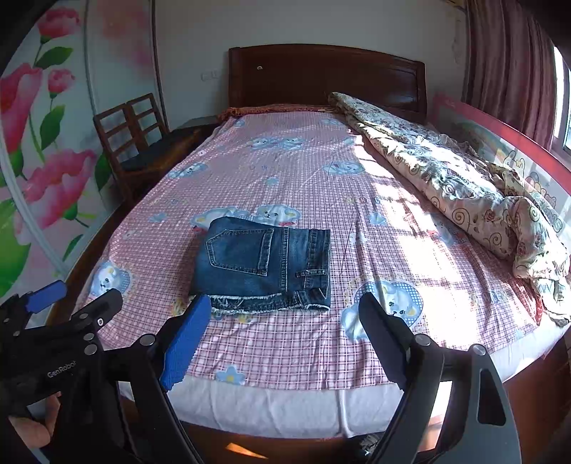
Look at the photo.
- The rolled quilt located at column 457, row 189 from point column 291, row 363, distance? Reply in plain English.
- I get 71.7 cm.
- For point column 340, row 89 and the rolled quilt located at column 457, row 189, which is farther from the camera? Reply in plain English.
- Looks like point column 340, row 89.
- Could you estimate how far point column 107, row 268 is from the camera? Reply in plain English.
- About 43.4 cm from the camera.
